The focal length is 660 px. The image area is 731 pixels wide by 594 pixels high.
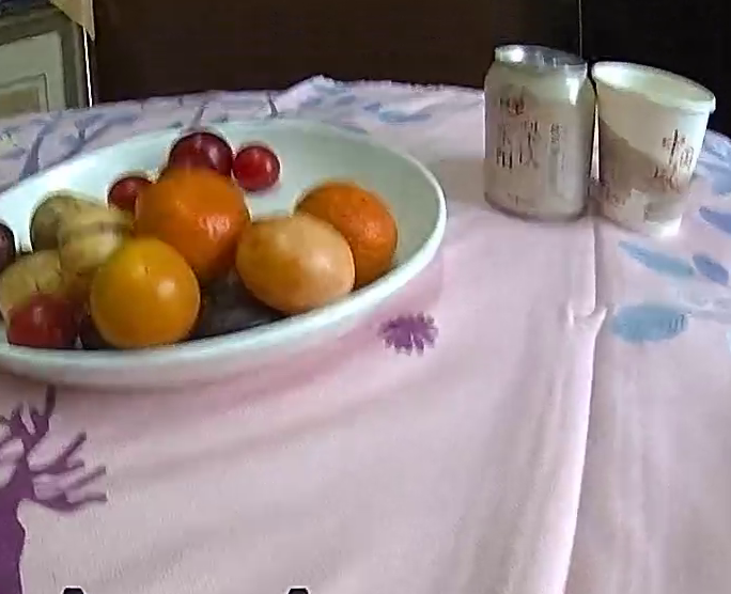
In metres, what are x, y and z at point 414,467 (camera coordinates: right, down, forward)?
(0.017, 0.056, 0.215)

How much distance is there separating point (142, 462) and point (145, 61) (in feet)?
3.610

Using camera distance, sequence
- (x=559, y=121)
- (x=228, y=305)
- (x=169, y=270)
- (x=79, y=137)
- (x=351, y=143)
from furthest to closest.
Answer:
(x=79, y=137) > (x=351, y=143) > (x=559, y=121) > (x=228, y=305) > (x=169, y=270)

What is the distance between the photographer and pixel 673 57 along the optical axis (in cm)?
93.0

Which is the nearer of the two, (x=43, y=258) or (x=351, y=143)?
(x=43, y=258)

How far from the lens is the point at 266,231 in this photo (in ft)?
0.760

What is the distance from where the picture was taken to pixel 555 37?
3.404 feet

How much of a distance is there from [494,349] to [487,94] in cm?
16.8

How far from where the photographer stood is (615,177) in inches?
14.06

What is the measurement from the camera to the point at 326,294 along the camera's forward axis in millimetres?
230

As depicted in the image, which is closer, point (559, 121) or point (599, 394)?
point (599, 394)

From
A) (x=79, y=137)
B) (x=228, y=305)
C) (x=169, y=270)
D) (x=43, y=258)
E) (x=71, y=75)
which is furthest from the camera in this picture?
(x=71, y=75)

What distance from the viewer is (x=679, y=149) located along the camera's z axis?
32.6 centimetres

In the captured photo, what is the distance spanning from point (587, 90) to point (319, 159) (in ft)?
0.543

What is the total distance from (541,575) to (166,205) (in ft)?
0.585

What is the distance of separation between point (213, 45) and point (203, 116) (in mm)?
684

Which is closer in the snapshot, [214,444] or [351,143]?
[214,444]

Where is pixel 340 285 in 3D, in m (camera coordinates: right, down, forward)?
(-0.009, -0.004, 0.233)

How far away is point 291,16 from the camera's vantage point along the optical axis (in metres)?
1.085

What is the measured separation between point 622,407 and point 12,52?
126.8 cm

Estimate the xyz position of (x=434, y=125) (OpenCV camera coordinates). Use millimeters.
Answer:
(58, -133, 500)

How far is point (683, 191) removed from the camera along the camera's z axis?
34.6 cm

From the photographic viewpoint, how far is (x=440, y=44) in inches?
42.24
